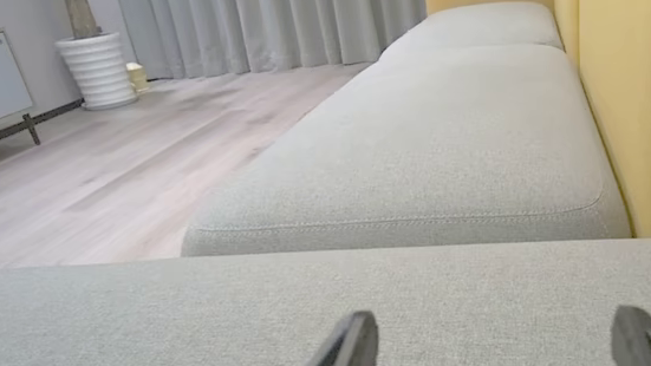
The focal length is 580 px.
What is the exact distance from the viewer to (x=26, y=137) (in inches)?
130.49

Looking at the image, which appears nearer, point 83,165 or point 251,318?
point 251,318

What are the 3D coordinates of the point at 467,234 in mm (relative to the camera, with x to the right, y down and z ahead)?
(157, 56, 650)

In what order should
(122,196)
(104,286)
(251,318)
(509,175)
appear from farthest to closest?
1. (122,196)
2. (509,175)
3. (104,286)
4. (251,318)

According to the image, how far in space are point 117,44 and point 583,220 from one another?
3460 mm

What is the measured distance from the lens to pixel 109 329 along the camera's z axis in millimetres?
474

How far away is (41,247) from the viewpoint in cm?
182.1

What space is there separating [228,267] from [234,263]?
12 millimetres

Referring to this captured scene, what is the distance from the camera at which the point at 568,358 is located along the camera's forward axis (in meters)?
0.309

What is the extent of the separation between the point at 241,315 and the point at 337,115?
0.666 meters

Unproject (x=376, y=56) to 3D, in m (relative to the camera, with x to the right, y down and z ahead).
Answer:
(0.338, -0.808, 3.961)

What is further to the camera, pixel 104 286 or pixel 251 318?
pixel 104 286

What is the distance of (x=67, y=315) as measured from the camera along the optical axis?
51.5cm

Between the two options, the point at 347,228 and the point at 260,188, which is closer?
the point at 347,228

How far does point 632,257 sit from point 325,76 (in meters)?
3.396

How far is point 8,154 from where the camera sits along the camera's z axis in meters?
3.020

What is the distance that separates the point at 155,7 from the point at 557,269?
167.01 inches

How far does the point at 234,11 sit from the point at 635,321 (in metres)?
4.270

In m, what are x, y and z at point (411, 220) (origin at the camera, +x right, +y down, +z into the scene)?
(0.097, 0.042, 0.677)

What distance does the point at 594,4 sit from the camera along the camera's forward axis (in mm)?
1109

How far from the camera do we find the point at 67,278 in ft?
2.018

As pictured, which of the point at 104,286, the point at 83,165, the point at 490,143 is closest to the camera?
the point at 104,286

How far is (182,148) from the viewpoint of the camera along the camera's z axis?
2.612 meters
